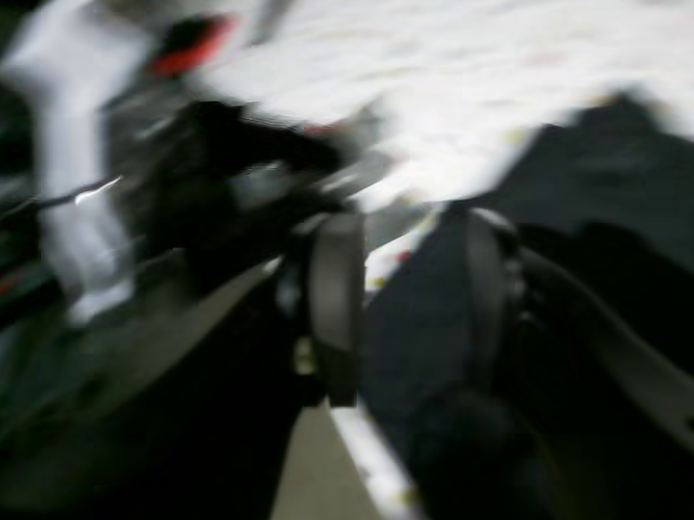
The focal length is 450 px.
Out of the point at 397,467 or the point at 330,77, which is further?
the point at 330,77

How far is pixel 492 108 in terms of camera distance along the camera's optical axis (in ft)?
0.821

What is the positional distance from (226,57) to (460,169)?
289 mm

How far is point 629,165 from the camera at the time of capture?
0.645ft

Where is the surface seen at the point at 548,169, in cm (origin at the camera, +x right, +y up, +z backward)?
(10.4, 4.7, -22.0)

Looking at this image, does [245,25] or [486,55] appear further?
[245,25]

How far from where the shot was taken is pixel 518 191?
0.745ft

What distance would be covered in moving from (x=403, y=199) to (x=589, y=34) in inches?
5.37

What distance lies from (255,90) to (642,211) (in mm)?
319

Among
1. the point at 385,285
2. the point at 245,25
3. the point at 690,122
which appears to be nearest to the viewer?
the point at 690,122

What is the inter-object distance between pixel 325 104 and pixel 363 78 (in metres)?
0.035

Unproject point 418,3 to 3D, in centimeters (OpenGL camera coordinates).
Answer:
(5.1, 18.1, -31.1)

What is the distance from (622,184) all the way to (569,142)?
1.42 inches

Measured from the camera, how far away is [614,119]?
207mm

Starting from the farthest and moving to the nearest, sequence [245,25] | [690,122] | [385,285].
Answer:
[245,25] > [385,285] > [690,122]

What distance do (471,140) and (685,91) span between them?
0.352 ft

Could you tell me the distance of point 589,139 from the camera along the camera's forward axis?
0.211 meters

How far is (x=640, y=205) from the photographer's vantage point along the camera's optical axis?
0.189 meters

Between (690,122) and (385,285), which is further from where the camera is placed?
(385,285)

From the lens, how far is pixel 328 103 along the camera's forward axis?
13.20 inches

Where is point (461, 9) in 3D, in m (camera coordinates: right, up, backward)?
(0.075, 0.164, -0.285)

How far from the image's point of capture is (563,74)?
0.754 ft

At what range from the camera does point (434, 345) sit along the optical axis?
0.759ft
